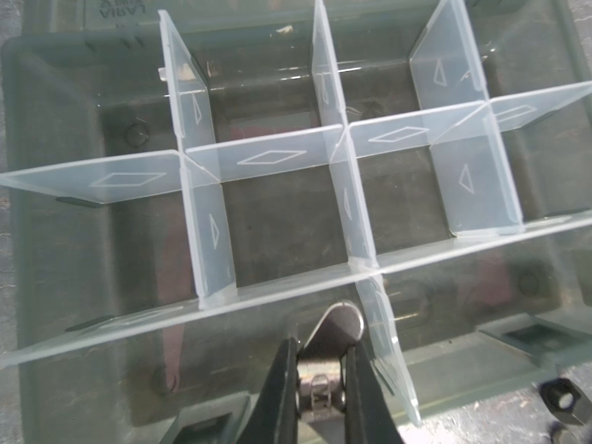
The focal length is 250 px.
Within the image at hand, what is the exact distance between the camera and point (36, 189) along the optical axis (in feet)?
0.41

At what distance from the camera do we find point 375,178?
0.16m

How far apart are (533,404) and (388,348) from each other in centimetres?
13.3

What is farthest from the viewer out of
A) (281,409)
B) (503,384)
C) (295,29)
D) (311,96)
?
(311,96)

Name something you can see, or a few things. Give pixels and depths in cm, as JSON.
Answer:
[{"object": "black nut", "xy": [562, 402], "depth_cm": 13.9}]

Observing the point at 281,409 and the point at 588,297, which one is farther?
the point at 588,297

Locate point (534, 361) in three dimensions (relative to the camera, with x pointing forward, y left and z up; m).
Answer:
(0.115, -0.121, -0.066)

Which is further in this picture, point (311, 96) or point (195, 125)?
point (311, 96)

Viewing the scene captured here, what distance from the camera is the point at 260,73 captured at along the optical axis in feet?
0.54

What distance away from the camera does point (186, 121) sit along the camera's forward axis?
0.392 feet

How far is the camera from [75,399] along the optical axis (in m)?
0.15

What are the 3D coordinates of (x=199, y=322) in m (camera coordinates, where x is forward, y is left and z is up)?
(0.156, 0.056, -0.055)

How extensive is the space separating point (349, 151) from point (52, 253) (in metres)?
0.18

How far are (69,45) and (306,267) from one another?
16.1cm

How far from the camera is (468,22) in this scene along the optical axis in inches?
4.54

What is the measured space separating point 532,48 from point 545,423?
0.23m

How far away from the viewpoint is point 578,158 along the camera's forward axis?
0.432ft

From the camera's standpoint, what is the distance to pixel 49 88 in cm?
14.1
